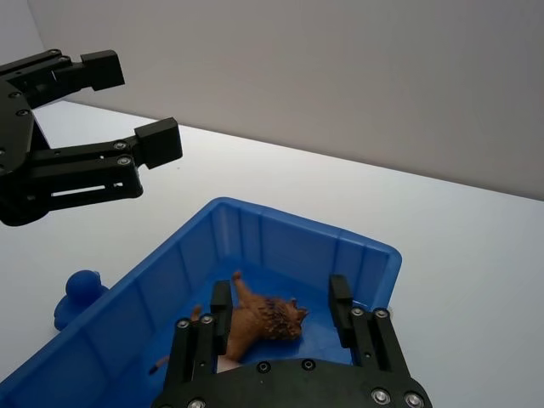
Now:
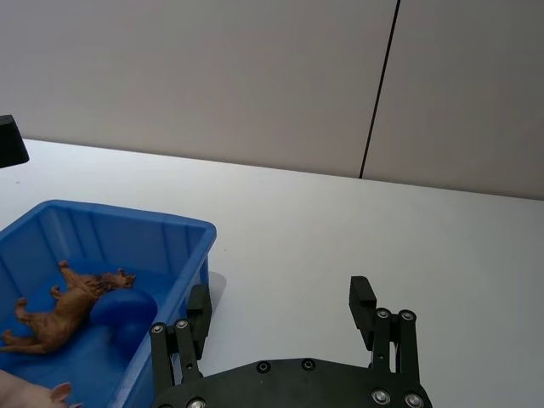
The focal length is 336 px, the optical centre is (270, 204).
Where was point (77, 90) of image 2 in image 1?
[237, 80]
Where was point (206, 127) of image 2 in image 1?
[363, 125]
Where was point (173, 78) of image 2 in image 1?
[337, 70]
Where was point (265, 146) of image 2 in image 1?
[430, 152]
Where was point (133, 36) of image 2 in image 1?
[301, 25]
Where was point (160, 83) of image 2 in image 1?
[321, 76]
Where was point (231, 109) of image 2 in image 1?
[397, 107]
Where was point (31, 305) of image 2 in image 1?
[197, 300]
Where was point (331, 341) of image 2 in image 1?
out of view
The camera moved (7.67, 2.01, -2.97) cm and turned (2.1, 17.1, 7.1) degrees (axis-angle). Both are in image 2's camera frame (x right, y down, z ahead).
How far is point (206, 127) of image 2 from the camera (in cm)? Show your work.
Match in image 1: (363, 125)
Lens distortion: small
With the camera's turn undone = (363, 125) rotated by (-2.1, -17.1, -7.1) degrees = (251, 136)
Shift in x = 251 - 206 = 45 px
Pixels from centre = 251 - 270 = -19 px
Depth = (focal length * move right - pixels from centre * move ahead) / shift = (336 * 7.67 - (-19) * (-2.97)) / 45 = (2577.12 - 56.43) / 45 = 2520.69 / 45 = 56.0 cm
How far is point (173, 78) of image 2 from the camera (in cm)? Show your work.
Match in image 1: (337, 70)
Lens distortion: small
With the camera's turn undone = (337, 70) rotated by (-2.1, -17.1, -7.1) degrees = (220, 84)
Shift in x = 220 - 173 = 47 px
Pixels from centre = 220 - 270 = -50 px
Depth = (focal length * move right - pixels from centre * move ahead) / shift = (336 * 7.67 - (-50) * (-2.97)) / 47 = (2577.12 - 148.5) / 47 = 2428.62 / 47 = 51.7 cm
